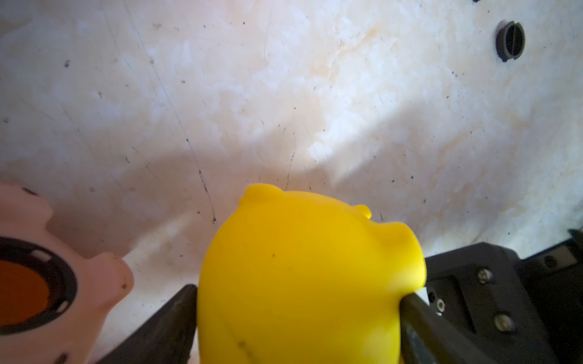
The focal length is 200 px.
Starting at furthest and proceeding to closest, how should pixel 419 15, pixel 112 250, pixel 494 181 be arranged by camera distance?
pixel 494 181 → pixel 419 15 → pixel 112 250

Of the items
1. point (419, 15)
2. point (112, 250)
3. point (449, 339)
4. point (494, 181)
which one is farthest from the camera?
point (494, 181)

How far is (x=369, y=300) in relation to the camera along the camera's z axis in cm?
7.6

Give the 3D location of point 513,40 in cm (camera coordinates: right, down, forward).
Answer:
(23.3, -13.9, 21.7)

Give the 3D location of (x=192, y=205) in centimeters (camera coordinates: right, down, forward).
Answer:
(-7.0, 1.6, 14.0)

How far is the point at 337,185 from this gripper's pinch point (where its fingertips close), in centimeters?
9.8

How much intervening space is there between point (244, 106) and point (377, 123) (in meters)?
0.114

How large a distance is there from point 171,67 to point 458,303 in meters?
0.228

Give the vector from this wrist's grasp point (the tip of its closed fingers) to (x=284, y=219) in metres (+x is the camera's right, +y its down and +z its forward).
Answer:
(-0.005, -0.034, -0.006)

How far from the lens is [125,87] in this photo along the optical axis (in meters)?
0.123

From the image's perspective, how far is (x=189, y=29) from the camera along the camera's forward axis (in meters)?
0.131

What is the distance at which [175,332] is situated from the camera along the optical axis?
7.8cm

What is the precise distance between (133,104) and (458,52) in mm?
282

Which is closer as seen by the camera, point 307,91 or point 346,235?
point 346,235

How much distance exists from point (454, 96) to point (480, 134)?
0.055 m

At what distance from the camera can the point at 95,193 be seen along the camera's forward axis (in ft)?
0.404

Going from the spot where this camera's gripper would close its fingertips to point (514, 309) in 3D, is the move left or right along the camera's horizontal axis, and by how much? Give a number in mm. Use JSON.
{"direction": "right", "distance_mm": 113}

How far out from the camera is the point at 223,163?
14.4cm

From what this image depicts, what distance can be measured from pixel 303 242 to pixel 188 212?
0.313ft

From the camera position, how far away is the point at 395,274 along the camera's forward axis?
0.080 metres

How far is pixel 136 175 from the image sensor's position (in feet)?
0.423

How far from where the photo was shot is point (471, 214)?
0.749ft

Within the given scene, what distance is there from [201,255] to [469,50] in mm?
306

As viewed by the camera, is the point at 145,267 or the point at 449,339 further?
the point at 145,267

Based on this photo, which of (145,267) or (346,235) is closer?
(346,235)

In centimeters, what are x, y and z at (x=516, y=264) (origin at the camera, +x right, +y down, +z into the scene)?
(12.7, 4.5, 11.7)

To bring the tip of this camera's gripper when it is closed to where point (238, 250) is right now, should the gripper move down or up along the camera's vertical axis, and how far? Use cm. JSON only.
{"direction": "up", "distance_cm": 2.4}
